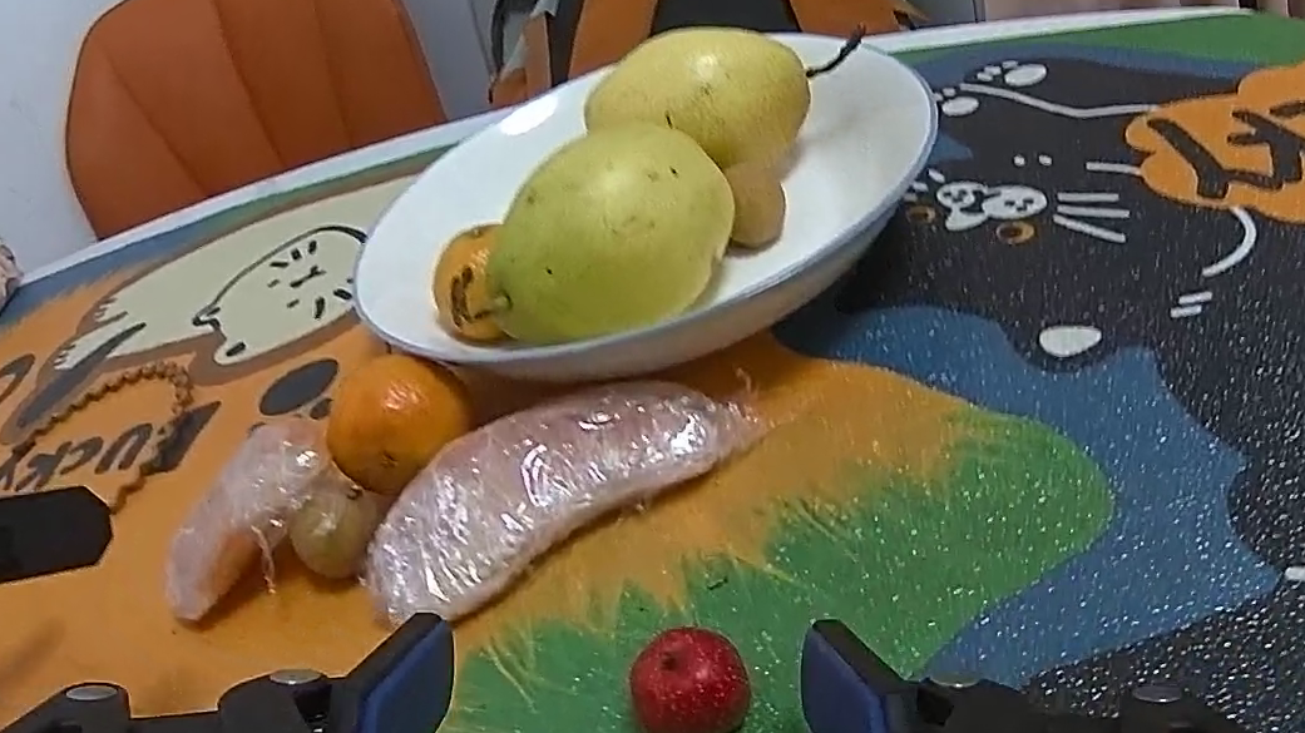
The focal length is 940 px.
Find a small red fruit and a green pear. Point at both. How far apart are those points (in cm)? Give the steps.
Small red fruit: at (692, 688), depth ≈ 17.6 cm
Green pear: at (614, 229), depth ≈ 25.0 cm
Offset across the image ≈ 10.4 cm
Depth offset = 25.0 - 17.6 = 7.4 cm
Total distance = sqrt(offset across the image^2 + depth offset^2) = sqrt(10.4^2 + 7.4^2) = 12.8 cm
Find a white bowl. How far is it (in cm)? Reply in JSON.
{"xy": [865, 139], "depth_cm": 30.2}
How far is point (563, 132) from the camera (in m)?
0.379
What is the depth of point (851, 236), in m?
0.233
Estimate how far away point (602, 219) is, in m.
0.250
